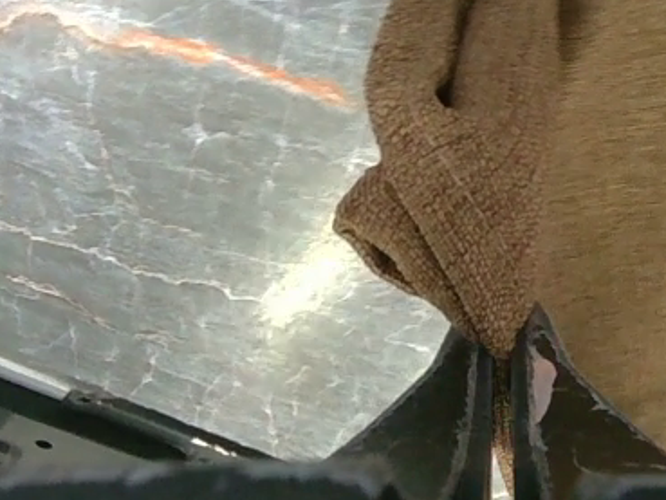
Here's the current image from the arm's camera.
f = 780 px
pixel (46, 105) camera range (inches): 9
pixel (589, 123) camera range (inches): 7
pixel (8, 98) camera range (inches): 9
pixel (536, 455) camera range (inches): 3
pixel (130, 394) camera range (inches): 12
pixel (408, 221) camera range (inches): 5
